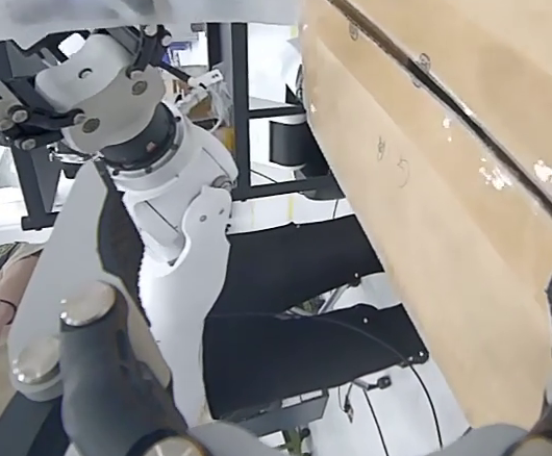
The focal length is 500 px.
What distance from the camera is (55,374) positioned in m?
0.089

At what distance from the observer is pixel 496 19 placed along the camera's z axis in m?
0.132

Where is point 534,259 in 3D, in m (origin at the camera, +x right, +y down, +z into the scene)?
(0.074, 0.012, 0.142)

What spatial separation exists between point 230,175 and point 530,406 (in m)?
0.345

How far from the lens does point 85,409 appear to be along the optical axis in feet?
0.253

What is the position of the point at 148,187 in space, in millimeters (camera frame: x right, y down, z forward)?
(-102, -30, 428)

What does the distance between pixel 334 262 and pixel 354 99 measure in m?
0.811

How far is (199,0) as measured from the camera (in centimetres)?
30.5

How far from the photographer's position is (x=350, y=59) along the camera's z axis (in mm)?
248

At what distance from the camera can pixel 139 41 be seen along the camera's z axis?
314 mm

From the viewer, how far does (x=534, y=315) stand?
0.149m

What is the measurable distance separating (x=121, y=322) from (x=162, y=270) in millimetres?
412

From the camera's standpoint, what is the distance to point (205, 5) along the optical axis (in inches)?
12.14

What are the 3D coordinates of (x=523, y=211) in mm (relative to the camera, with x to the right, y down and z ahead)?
(72, -2, 142)

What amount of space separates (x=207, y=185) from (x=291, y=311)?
611 mm

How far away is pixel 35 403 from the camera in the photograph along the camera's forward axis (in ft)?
0.296

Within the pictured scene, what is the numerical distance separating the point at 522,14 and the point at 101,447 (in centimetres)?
12.9
